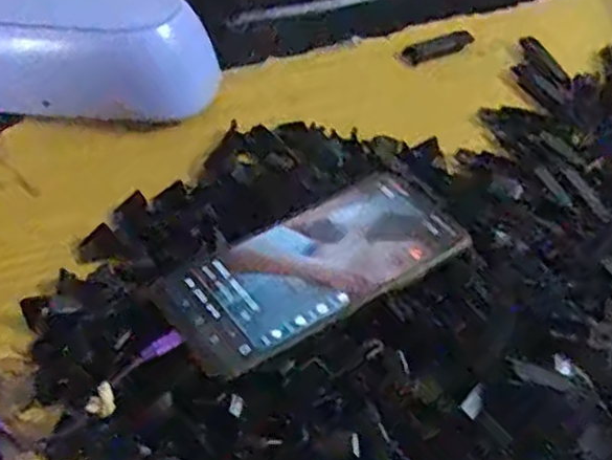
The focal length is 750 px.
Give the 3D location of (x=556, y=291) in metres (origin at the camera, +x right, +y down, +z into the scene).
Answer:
(0.138, 0.034, 0.413)

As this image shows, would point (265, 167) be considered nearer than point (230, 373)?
No

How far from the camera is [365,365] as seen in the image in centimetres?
36.6

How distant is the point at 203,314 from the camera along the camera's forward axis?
380mm

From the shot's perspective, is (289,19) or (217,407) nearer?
(217,407)

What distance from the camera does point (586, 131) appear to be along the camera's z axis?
21.90 inches

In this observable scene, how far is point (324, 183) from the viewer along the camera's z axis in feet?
1.525

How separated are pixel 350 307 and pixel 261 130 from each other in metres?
0.180

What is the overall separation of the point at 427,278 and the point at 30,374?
21.4 cm

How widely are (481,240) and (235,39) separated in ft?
2.248

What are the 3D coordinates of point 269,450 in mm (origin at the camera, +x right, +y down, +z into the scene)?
(-17, 102, 341)

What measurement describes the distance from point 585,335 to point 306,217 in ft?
0.543

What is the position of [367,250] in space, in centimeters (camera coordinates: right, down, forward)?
(3.4, 1.2, 41.3)

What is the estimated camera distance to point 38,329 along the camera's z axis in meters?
0.405

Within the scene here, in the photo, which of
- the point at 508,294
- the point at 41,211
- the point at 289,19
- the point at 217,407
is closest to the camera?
the point at 217,407

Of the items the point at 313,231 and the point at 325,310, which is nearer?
the point at 325,310

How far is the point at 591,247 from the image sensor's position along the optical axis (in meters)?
0.458

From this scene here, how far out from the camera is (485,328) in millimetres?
383

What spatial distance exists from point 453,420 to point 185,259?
0.557ft

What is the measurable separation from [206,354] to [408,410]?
3.99 inches

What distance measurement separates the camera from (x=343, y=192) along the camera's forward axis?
45.3cm

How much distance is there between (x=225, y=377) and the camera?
14.20 inches

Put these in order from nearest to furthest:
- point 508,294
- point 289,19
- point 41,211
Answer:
point 508,294 < point 41,211 < point 289,19
